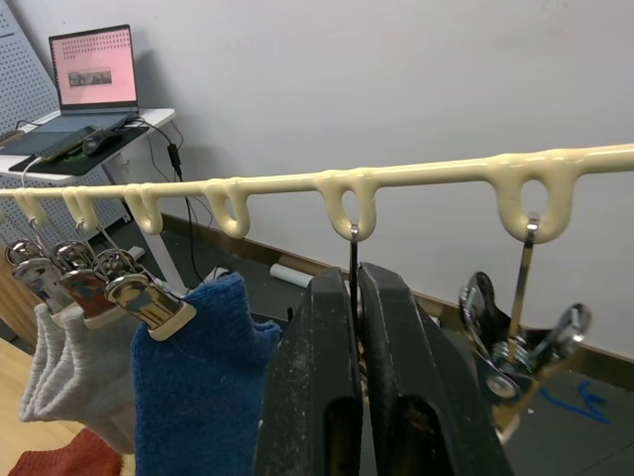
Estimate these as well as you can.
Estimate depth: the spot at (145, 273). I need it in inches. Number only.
6.5
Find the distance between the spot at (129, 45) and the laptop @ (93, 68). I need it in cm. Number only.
16.3
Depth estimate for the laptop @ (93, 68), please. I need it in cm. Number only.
112.9
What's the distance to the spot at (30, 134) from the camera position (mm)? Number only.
1093
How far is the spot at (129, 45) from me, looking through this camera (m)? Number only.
1.057
